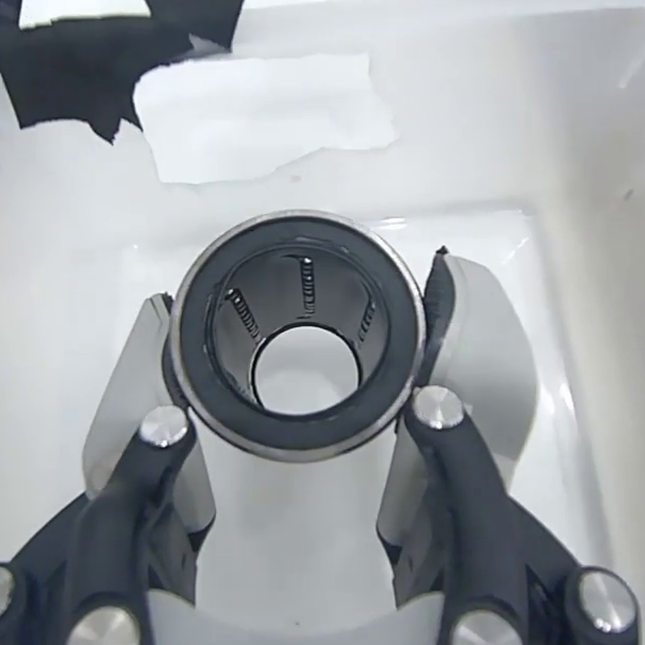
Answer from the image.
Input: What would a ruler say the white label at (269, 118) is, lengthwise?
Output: Somewhere around 2.7 in.
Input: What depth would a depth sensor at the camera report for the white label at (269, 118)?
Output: About 5.8 in from the camera.
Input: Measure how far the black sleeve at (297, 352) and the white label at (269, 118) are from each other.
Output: Looks like 3.5 in.
